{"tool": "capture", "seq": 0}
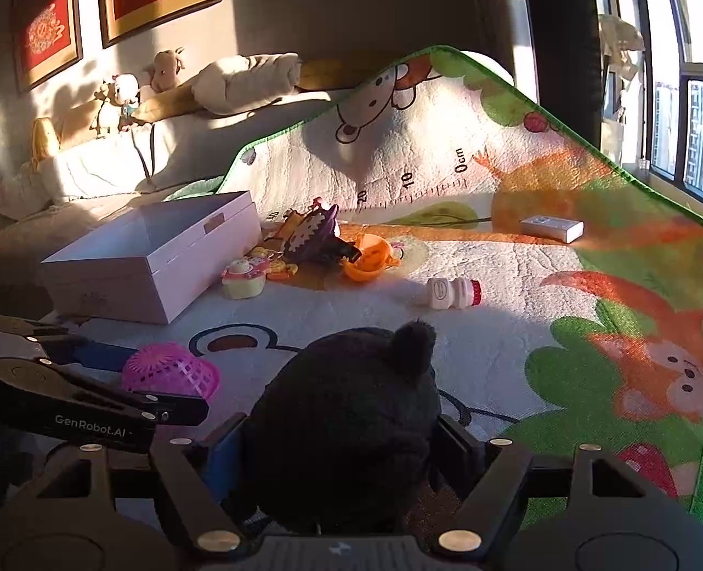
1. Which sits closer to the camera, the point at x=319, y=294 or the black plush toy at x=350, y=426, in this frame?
the black plush toy at x=350, y=426
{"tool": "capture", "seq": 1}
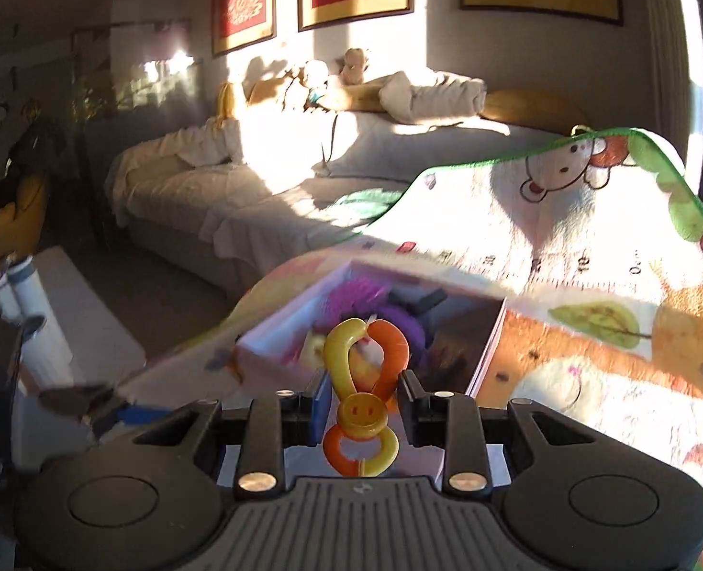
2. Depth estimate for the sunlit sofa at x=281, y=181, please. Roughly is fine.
145cm
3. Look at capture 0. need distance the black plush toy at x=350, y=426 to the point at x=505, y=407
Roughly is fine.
17cm
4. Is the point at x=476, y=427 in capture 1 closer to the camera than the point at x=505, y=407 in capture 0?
yes
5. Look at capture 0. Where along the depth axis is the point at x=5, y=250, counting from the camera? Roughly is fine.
116cm
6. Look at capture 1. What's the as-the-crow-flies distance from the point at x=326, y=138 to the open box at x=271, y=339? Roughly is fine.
141cm
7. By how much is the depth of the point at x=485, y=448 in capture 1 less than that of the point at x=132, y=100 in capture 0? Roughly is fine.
144cm
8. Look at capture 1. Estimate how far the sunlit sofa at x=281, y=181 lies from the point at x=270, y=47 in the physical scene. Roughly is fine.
106cm
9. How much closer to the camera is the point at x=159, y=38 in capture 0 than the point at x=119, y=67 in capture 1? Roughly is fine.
30cm
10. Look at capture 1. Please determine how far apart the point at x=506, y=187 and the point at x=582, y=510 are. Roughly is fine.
77cm
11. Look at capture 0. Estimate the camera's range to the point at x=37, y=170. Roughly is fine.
167cm
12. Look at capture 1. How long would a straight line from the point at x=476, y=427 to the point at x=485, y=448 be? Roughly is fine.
1cm
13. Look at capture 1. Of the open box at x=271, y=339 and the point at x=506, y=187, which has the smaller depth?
the open box at x=271, y=339
